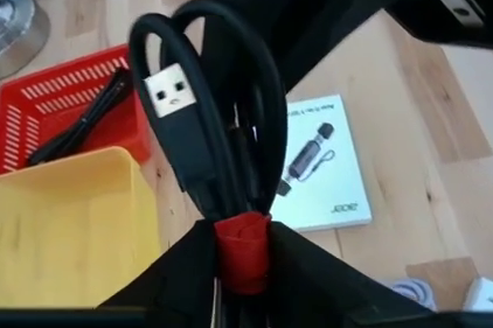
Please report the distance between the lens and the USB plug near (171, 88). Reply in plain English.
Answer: Measured from the camera, the USB plug near (171, 88) is 10.1 cm away.
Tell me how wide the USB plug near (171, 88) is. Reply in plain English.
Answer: The physical width of the USB plug near (171, 88) comes out to 1.3 cm.
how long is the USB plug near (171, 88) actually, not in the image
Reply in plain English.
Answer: Measured end to end, the USB plug near (171, 88) is approximately 3.2 cm.
